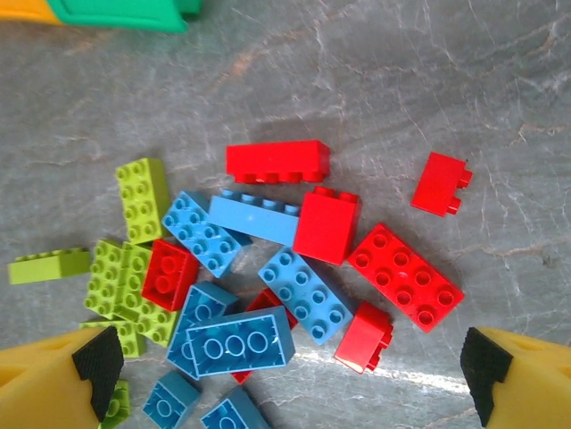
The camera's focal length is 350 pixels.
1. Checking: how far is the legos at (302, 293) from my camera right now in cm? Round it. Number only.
23
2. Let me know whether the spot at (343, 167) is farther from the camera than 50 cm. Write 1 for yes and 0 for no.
0
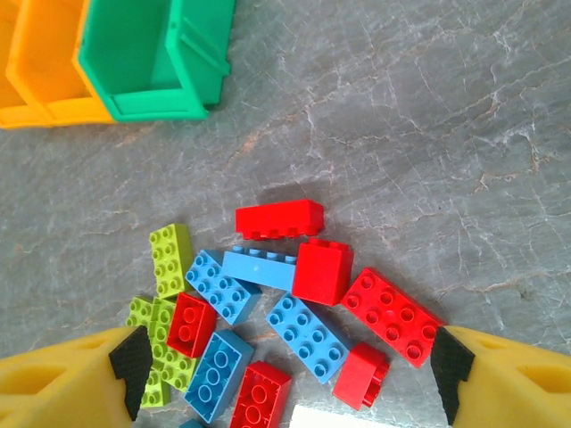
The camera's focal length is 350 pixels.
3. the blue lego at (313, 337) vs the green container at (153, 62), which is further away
green container
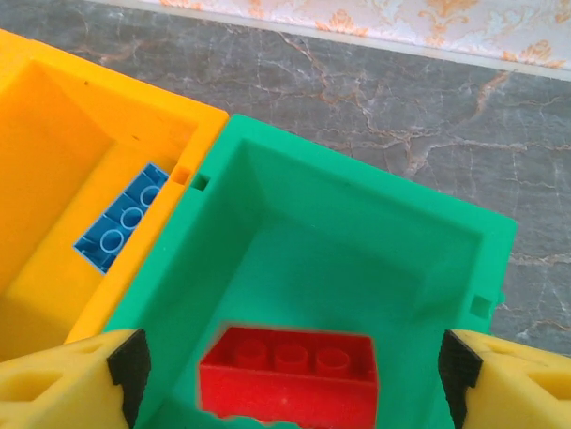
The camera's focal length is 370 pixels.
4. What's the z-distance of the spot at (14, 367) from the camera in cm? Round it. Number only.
7
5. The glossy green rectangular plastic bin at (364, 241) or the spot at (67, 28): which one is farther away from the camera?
spot at (67, 28)
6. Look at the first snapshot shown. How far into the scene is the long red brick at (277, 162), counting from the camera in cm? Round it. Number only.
22
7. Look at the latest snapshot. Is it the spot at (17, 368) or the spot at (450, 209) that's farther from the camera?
spot at (450, 209)
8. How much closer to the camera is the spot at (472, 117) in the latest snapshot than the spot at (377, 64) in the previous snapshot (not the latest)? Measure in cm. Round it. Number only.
4
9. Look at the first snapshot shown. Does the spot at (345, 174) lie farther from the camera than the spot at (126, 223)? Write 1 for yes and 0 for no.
0
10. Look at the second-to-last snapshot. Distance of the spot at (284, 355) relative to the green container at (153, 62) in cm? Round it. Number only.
34
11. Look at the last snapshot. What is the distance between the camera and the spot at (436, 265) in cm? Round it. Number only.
17
